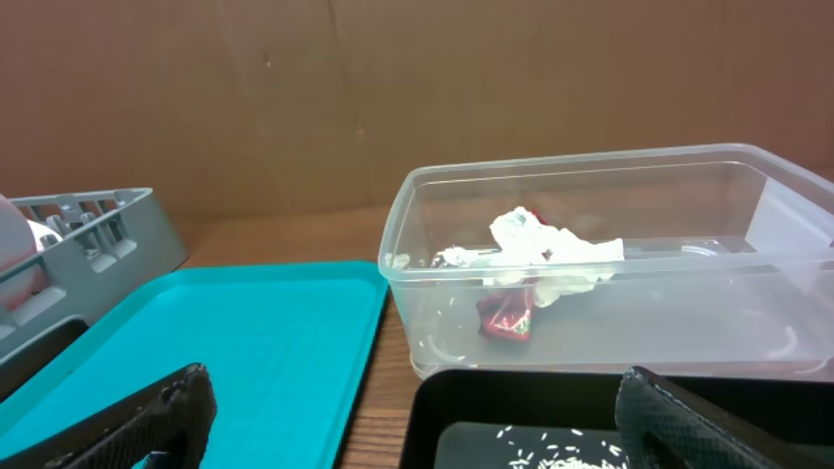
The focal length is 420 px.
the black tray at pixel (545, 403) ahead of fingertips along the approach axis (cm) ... 12.7
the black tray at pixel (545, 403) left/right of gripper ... right
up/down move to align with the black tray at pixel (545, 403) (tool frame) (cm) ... down 13.8
